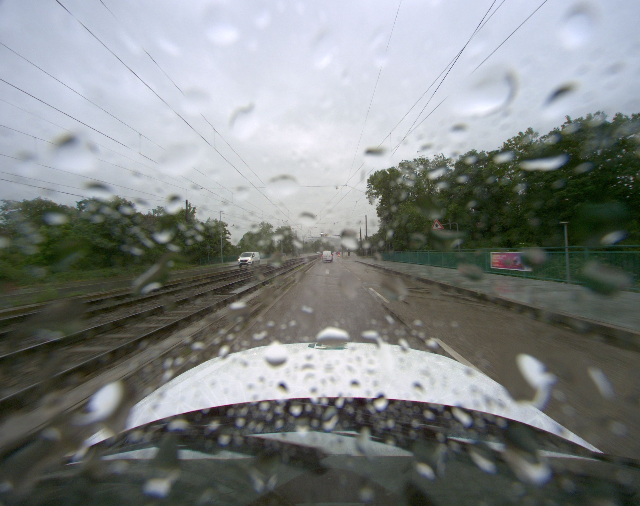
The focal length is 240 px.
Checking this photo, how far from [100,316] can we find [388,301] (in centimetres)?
805

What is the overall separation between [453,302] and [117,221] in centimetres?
2438

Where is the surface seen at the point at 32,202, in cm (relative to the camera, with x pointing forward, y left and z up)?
(4142, 5040, 840)

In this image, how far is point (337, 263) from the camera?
171 ft

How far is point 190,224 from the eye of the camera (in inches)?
1633

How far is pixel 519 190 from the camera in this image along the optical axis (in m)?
30.8

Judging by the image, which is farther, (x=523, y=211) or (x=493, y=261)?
(x=523, y=211)

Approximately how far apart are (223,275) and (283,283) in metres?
9.21

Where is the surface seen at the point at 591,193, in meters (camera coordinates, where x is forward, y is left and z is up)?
(22.41, -24.97, 5.39)

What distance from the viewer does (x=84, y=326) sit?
5523 millimetres

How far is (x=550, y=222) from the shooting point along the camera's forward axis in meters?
26.5

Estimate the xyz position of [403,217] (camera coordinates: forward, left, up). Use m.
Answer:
(27.92, -9.22, 3.98)

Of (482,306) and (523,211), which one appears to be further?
(523,211)

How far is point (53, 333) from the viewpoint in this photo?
513 centimetres

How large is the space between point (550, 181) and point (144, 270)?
39.9 metres

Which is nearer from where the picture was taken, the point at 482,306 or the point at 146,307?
the point at 482,306

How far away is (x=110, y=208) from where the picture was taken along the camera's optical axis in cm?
1948

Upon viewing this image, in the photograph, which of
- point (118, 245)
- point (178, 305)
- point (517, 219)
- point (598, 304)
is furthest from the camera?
point (517, 219)

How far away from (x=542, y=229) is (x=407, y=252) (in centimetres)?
1465

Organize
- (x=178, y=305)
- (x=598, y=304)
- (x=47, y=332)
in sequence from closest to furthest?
(x=47, y=332) → (x=598, y=304) → (x=178, y=305)

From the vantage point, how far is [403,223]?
92.3 feet

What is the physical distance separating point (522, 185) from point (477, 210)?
833 centimetres

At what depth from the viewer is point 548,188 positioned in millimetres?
24783
